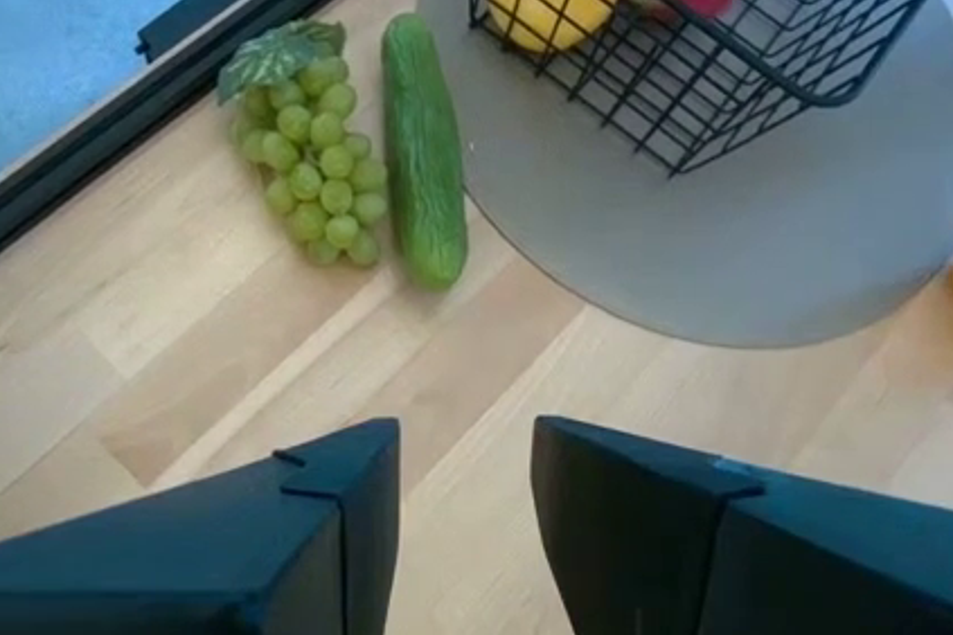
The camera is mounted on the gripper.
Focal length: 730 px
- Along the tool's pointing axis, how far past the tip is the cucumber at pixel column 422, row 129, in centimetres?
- Approximately 31.6 centimetres.
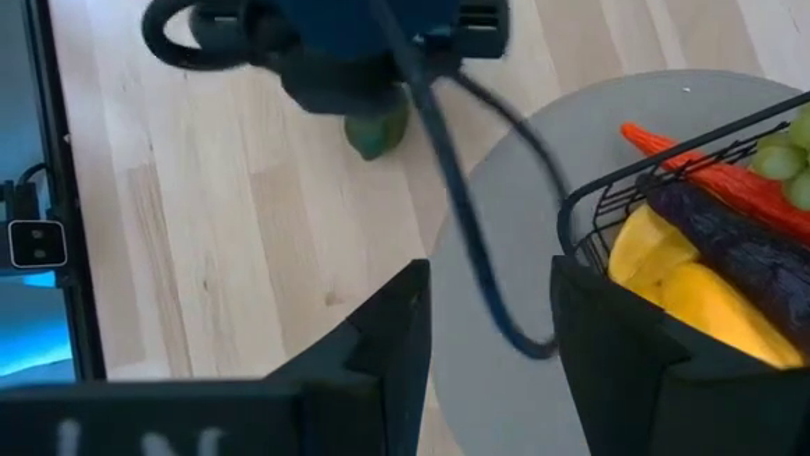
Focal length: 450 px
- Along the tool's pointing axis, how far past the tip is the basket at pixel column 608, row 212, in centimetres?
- Approximately 21.6 centimetres.
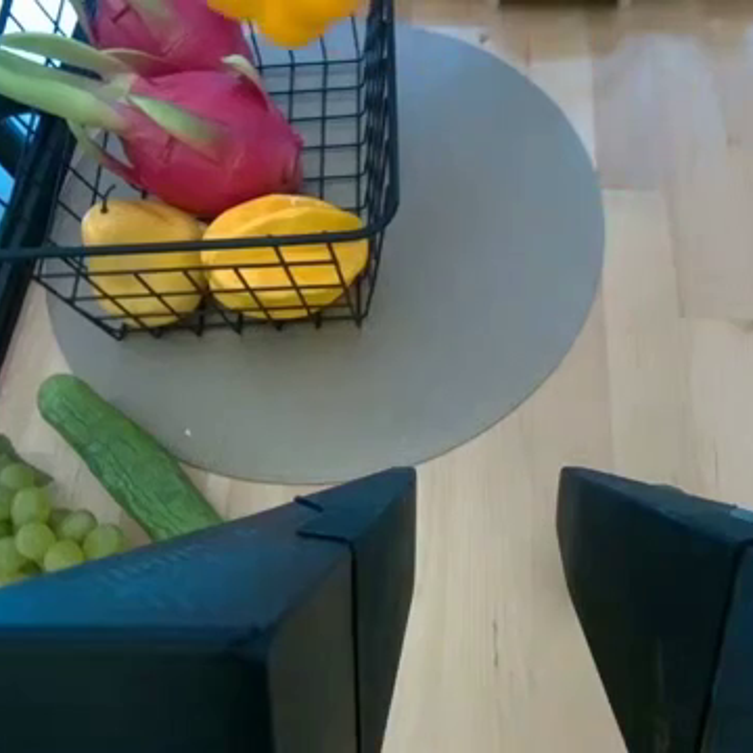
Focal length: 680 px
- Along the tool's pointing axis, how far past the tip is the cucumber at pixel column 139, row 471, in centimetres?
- Approximately 23.1 centimetres.
